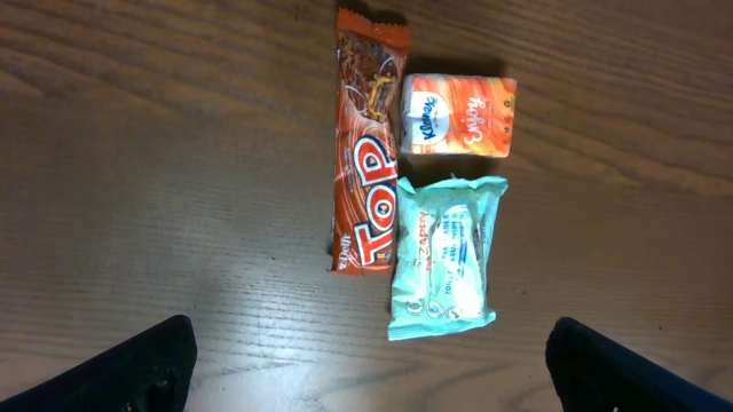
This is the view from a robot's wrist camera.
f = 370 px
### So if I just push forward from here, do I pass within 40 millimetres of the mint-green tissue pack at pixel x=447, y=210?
No.

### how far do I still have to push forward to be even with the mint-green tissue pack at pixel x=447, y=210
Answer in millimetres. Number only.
157

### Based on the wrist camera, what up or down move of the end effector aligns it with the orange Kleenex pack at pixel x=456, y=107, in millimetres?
up: 24

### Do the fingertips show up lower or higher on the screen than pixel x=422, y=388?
Higher.

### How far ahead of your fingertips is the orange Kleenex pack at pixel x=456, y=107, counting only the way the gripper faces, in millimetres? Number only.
176

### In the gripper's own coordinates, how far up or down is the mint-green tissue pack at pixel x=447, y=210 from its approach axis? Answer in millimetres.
down: 42

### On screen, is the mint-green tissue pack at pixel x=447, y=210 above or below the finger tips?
Above.

